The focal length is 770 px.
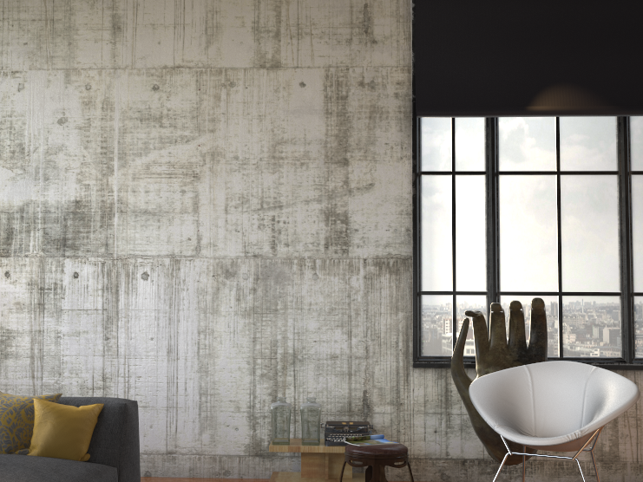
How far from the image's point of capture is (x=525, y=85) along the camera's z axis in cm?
669

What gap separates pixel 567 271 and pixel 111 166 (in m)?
4.01

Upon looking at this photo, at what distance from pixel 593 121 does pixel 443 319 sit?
2.13 metres

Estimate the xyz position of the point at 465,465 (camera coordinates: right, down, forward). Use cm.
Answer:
(119, 185, 631)

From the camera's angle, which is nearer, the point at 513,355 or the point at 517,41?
the point at 513,355

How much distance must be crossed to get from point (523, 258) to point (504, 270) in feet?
0.62

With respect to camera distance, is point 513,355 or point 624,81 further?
point 624,81

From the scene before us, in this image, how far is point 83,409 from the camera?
12.7 ft

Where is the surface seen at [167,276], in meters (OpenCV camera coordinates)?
(-1.32, 0.30, 6.52)

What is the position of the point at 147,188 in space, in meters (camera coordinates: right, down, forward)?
(-1.50, -0.45, 6.61)

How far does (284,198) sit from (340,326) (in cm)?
119

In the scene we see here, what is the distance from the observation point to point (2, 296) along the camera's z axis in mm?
6496

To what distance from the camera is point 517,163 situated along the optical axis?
22.1ft

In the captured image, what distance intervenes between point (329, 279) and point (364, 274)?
303mm

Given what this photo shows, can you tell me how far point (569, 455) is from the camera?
249 inches

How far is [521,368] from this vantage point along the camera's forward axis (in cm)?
534

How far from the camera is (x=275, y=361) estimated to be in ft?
21.1

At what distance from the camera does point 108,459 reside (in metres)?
3.87

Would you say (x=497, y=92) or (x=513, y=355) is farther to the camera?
(x=497, y=92)

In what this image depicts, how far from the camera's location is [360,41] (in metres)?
6.77

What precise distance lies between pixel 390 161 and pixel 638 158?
212 cm
